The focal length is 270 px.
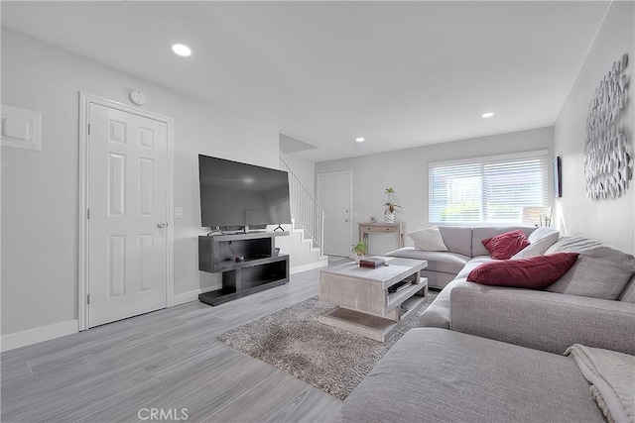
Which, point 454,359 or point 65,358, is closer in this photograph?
point 454,359

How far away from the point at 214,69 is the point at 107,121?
1145mm

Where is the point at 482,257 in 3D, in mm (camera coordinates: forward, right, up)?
(3730, 2316, -640)

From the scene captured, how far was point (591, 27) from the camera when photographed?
1987 mm

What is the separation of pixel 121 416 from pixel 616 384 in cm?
204

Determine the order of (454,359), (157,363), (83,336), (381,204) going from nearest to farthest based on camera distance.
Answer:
(454,359), (157,363), (83,336), (381,204)

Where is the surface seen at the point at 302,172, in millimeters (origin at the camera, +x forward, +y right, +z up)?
(6723, -389, 978)

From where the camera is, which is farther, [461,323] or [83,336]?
[83,336]

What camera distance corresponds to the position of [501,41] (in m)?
2.16

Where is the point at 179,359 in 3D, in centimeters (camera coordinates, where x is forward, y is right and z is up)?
(190, -99, -106)

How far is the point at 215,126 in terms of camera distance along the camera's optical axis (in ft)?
11.5

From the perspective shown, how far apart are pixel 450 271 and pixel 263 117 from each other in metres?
3.35

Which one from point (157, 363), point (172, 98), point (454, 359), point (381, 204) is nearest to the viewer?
point (454, 359)

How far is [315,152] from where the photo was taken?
5949 mm

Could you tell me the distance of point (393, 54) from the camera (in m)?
2.36

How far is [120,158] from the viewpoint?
265 centimetres

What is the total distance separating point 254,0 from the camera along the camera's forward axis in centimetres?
177

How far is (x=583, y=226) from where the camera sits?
2453 millimetres

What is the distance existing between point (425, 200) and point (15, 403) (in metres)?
5.65

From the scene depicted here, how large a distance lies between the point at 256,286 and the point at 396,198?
11.8 ft

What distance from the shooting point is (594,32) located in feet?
6.67

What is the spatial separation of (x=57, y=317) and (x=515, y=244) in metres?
4.87

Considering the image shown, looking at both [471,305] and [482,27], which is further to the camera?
[482,27]
